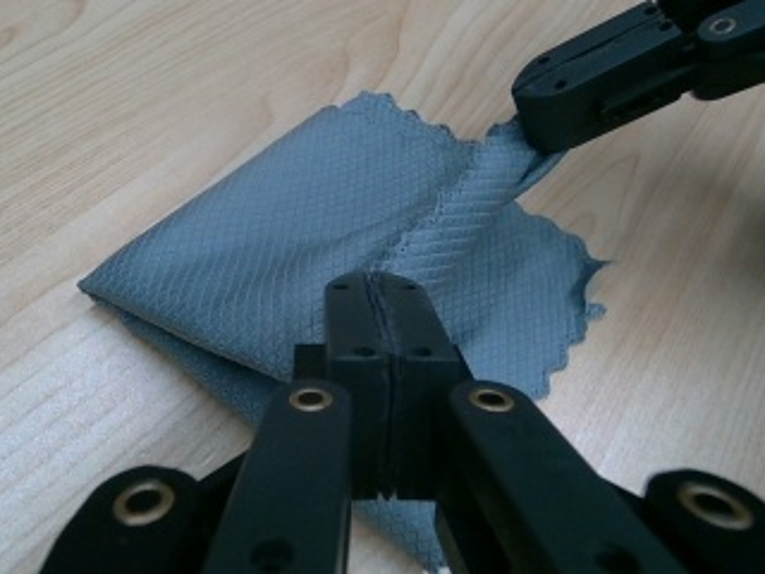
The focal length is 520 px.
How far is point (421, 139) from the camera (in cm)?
20.7
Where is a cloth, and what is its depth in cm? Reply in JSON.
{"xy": [290, 252], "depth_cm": 16.6}
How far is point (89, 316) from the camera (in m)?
0.156
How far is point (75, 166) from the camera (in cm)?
18.3
